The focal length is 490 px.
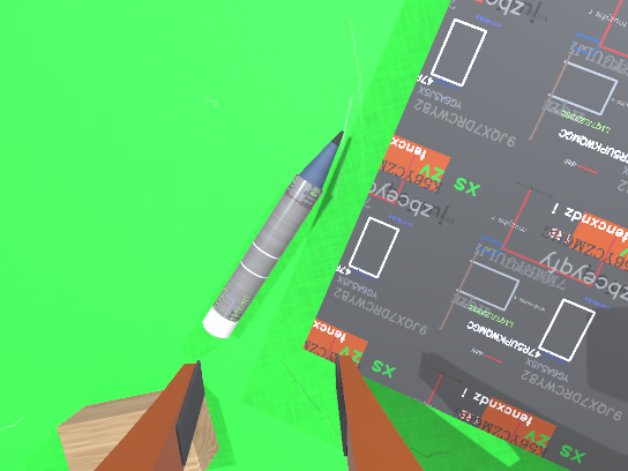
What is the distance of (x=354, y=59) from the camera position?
17.8cm

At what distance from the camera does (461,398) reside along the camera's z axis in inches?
6.32

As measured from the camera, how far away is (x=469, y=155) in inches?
5.98

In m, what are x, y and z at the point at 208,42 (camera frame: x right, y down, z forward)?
(-0.040, -0.073, 0.185)

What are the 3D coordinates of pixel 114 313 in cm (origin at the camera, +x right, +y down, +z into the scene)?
(-8.2, 3.2, 20.3)

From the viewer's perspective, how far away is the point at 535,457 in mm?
184

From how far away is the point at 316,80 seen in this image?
181 millimetres

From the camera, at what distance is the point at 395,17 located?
0.572ft

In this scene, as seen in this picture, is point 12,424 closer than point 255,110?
No

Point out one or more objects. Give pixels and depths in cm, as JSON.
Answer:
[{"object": "block", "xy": [110, 427], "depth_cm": 18.6}, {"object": "book", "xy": [537, 222], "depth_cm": 15.1}, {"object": "marker", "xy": [270, 243], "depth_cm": 17.8}]

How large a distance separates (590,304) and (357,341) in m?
0.073

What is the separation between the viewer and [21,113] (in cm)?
19.9

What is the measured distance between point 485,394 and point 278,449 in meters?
0.087

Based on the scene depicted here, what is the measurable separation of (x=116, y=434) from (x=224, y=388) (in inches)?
1.68

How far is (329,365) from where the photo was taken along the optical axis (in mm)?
192

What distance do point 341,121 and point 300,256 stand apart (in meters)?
0.053
